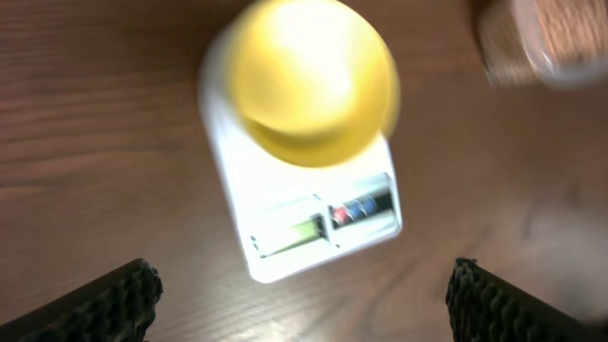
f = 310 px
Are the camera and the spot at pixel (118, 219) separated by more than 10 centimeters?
yes

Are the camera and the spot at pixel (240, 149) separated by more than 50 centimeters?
no

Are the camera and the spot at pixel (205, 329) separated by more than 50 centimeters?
no

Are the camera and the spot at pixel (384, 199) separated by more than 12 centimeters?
yes

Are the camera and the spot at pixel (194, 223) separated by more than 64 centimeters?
no

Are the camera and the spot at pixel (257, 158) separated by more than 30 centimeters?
no

